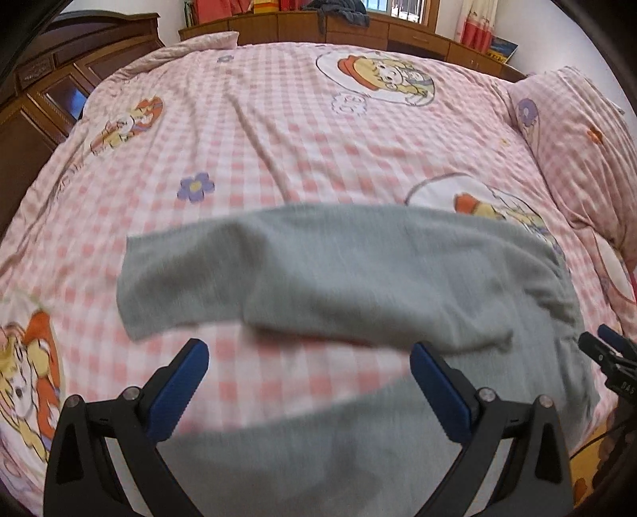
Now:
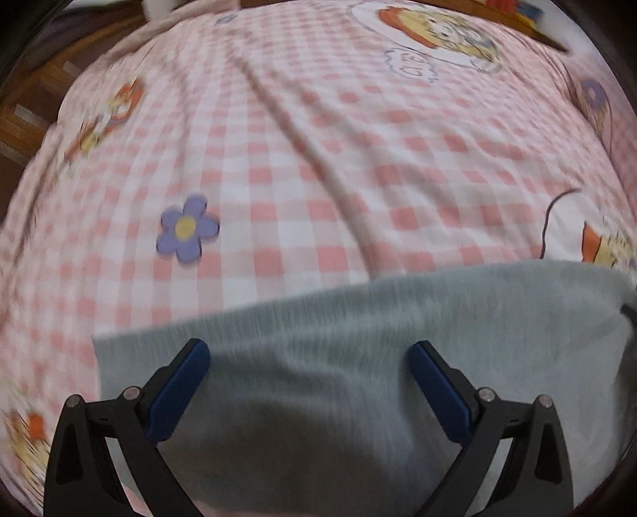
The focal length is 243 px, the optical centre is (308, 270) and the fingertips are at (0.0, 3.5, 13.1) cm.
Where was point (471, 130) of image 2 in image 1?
[368, 143]
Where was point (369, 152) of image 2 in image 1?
[296, 156]
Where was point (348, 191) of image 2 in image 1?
[281, 173]
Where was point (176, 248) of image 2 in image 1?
[189, 195]
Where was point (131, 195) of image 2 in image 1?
[160, 171]
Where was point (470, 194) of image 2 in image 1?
[353, 174]
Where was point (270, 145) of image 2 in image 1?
[245, 153]
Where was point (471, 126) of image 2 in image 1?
[370, 141]
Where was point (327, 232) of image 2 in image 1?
[267, 189]
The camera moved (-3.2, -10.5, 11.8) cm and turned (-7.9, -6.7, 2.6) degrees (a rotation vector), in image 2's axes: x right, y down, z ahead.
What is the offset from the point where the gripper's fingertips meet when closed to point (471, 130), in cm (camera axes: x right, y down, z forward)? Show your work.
Match in image 1: (368, 143)
Lens distortion: too large to triangulate
Depth ≈ 15.0 cm
Right of the camera ≈ 14.3 cm
Down from the camera ≈ -12.3 cm
From the fingertips = (right, down, depth) - fingertips = (14.3, -12.3, 15.0) - (0.0, 3.5, 13.1) = (14.3, -15.8, 1.9) cm
Would closing now pinch that exact spot? no
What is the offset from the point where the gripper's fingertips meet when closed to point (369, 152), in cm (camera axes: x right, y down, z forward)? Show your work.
Match in image 1: (296, 156)
Lens distortion: too large to triangulate
Depth ≈ 15.5 cm
Right of the camera ≈ 4.3 cm
Down from the camera ≈ -8.4 cm
From the fingertips = (right, down, depth) - fingertips = (4.3, -8.4, 15.5) - (0.0, 3.5, 13.1) = (4.3, -11.9, 2.4) cm
Would closing now pinch that exact spot? no
